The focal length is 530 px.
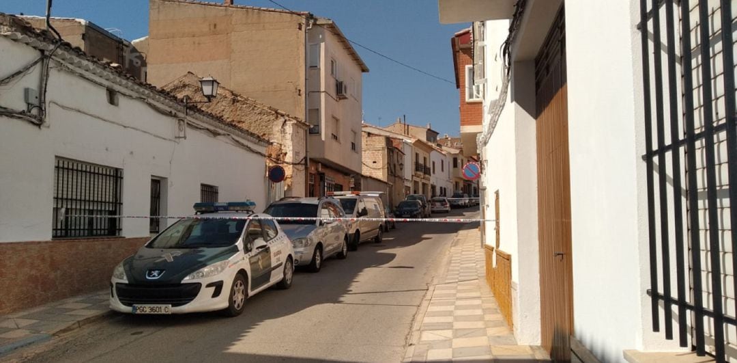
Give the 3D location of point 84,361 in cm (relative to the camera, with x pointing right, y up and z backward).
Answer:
(-308, -194, -571)

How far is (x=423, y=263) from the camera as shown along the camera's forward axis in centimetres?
1453

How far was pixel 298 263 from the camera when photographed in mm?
12250

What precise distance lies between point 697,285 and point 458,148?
251 feet

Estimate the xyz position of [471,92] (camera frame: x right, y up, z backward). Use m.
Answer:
(3.15, 2.72, -16.17)

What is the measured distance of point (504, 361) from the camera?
17.3ft

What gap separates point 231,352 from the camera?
5.98m

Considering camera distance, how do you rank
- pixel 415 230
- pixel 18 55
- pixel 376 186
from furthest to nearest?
1. pixel 376 186
2. pixel 415 230
3. pixel 18 55

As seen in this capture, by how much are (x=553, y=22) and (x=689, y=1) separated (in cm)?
284

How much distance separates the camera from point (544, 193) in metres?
5.35

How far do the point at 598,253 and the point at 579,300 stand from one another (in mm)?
727

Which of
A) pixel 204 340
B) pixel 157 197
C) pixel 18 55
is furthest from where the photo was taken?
pixel 157 197

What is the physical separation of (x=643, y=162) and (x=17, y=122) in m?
8.58

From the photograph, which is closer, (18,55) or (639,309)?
(639,309)

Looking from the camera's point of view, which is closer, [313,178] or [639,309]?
[639,309]

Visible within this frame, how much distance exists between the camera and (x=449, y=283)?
10.8 metres

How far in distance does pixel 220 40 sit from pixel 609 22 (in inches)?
924

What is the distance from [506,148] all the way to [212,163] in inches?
391

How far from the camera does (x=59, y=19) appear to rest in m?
20.6

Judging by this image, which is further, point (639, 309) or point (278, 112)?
point (278, 112)

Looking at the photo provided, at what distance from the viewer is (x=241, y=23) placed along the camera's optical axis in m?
23.7

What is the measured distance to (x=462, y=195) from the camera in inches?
2346

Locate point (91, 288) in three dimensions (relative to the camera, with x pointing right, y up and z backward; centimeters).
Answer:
(-491, -189, -933)
